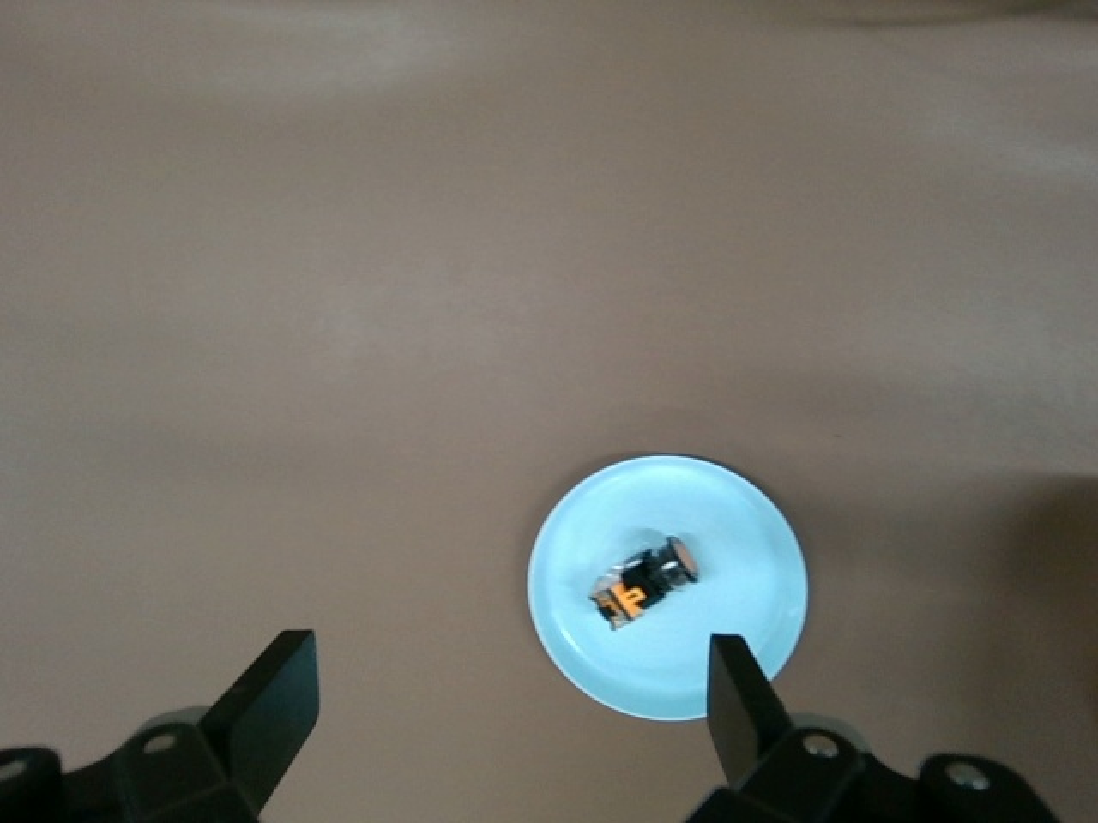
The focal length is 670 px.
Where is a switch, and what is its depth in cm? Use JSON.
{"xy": [644, 582], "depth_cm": 42.8}
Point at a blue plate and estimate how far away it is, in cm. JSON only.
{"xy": [688, 496], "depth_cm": 44.9}
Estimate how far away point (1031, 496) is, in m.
0.429
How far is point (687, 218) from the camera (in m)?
0.439
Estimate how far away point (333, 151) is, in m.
0.464
